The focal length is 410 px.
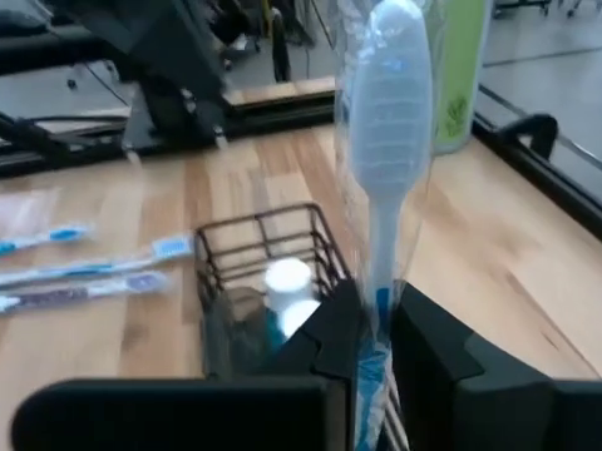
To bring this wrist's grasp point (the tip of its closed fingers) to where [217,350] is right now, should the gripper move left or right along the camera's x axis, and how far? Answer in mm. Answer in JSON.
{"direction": "left", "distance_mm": 57}

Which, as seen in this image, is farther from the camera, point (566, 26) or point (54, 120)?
point (566, 26)

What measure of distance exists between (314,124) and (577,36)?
13.840 feet

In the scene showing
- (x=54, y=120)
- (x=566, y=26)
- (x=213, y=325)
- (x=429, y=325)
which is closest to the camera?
(x=429, y=325)

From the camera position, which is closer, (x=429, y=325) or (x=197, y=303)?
(x=429, y=325)

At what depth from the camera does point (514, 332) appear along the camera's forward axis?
0.275 meters

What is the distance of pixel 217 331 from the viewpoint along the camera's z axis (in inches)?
7.62

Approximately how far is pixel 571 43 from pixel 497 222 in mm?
4113

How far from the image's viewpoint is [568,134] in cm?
222.4

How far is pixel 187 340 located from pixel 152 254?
102 mm

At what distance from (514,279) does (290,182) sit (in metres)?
0.249

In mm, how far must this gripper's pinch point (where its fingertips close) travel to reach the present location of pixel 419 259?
247

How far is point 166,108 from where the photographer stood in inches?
19.97

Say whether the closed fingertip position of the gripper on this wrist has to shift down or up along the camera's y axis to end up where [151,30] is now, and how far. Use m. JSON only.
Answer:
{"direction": "up", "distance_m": 0.098}

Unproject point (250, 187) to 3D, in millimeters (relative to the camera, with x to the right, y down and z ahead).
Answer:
(-55, -42, 453)

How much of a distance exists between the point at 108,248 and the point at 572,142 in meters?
2.503

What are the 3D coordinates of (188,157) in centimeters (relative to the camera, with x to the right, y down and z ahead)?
(-13.8, -8.5, 51.9)

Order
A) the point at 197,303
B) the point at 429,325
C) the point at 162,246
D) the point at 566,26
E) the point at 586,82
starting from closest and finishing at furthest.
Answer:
the point at 429,325 < the point at 197,303 < the point at 162,246 < the point at 586,82 < the point at 566,26

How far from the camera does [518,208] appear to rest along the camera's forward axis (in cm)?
38.0

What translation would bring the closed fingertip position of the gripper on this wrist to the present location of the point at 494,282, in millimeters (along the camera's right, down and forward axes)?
(135, 26, 204)

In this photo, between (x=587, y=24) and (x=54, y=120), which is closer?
(x=54, y=120)

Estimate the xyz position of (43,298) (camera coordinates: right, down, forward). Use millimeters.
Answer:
(-206, 59, 343)

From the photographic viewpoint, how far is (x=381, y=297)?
8.8cm

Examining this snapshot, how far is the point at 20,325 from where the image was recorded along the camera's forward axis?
13.02 inches

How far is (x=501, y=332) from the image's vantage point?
0.909 ft

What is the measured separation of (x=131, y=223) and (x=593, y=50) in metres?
4.157

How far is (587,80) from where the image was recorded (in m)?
2.787
